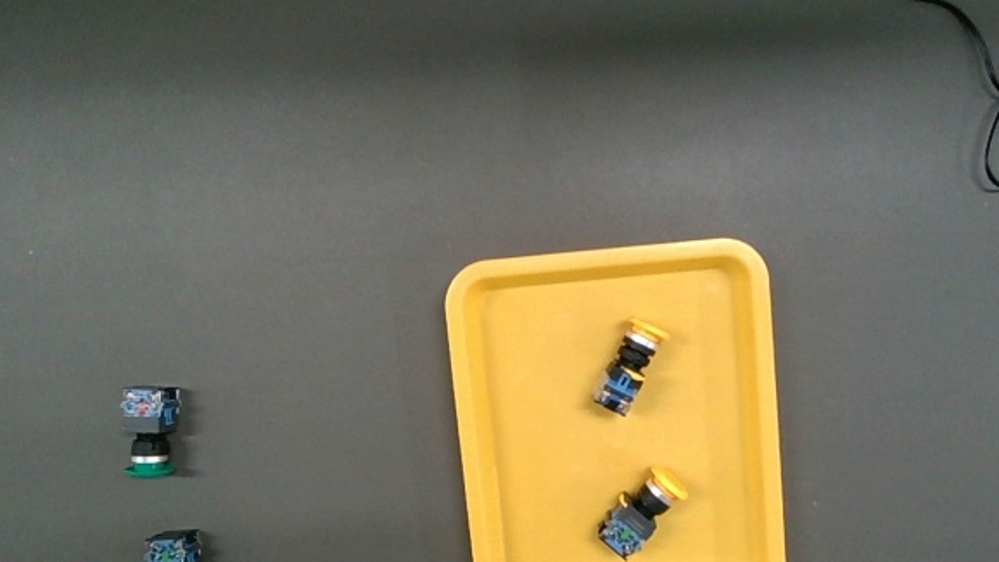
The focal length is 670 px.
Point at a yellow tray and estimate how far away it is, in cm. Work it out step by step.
Position in the image: (536, 324)
Edges: (461, 458), (776, 429)
Span in pixels = √((776 - 461)² + (458 - 429)²) = 316 px
True span ≈ 26.8 cm
Depth = focal length · true span / span in pixels = 670 · 26.8 / 316 = 56.8 cm
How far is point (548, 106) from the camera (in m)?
0.563
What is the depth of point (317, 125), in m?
0.571
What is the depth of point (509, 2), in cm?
55.6
